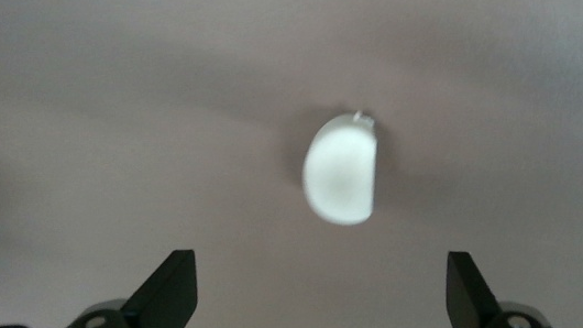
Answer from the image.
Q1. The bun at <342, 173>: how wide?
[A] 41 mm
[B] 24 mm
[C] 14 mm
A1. [A] 41 mm

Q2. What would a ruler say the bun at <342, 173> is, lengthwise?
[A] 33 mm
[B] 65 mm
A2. [B] 65 mm

